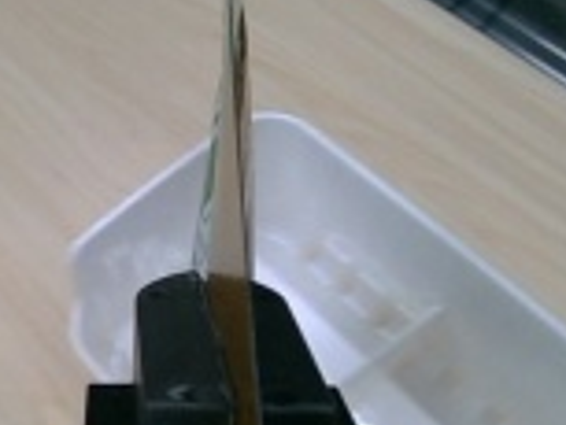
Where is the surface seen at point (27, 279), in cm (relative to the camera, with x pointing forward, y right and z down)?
(43.3, -14.2, 3.7)

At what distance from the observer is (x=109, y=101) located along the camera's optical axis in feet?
1.645

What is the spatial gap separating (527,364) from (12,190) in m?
0.291

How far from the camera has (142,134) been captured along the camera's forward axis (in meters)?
0.489

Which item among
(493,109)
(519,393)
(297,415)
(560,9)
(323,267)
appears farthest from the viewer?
(560,9)

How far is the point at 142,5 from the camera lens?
0.545m

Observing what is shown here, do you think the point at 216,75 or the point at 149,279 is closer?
the point at 149,279

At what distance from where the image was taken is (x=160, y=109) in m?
0.500

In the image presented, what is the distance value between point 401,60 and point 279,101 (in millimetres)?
81

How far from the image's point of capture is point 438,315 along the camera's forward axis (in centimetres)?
38.4

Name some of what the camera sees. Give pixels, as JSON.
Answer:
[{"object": "packet", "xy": [231, 112]}]

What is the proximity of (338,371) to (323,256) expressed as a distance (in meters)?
0.061

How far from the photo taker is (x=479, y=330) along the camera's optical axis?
0.369 meters

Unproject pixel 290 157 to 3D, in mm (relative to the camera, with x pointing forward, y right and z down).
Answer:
(400, 2, -26)

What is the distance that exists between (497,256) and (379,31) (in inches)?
6.69

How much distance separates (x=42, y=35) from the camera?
52.7 centimetres

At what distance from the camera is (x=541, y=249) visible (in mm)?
464

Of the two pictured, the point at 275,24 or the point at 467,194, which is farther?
the point at 275,24
